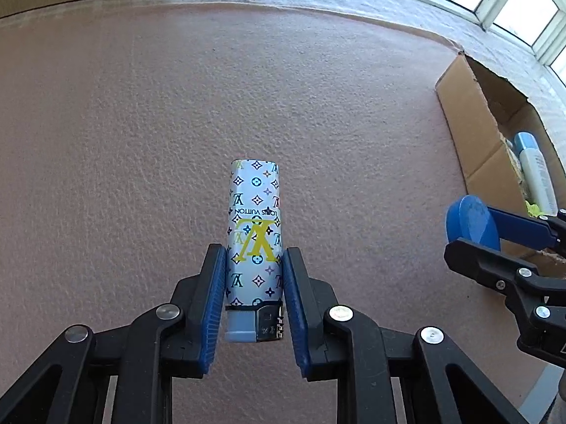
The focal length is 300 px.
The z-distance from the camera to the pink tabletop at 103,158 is 18.7 centimetres.
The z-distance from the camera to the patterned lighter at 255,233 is 12.3 centimetres.
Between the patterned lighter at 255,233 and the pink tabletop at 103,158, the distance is 12.5 centimetres.
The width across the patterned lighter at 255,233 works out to 2.2 centimetres.
